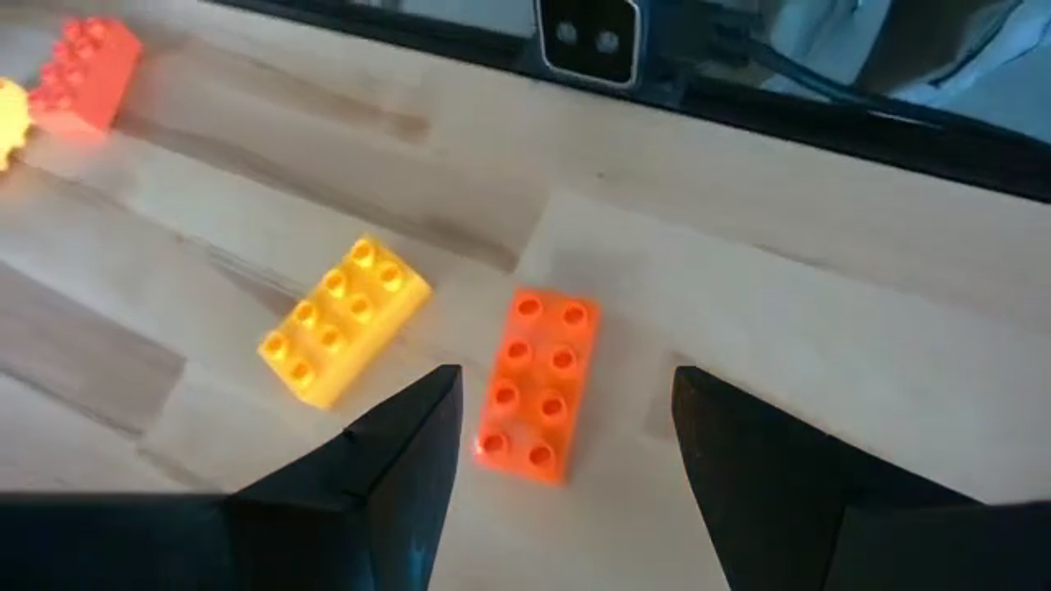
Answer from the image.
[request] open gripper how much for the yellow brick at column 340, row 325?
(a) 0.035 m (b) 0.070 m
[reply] a
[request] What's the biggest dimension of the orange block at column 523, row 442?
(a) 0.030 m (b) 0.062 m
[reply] b
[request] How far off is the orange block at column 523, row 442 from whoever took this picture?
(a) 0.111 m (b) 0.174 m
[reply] b
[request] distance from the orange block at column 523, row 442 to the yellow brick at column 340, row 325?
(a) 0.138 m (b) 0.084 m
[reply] b
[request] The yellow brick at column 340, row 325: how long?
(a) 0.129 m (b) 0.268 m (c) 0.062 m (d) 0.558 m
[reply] c
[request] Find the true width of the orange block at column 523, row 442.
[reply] 0.031 m
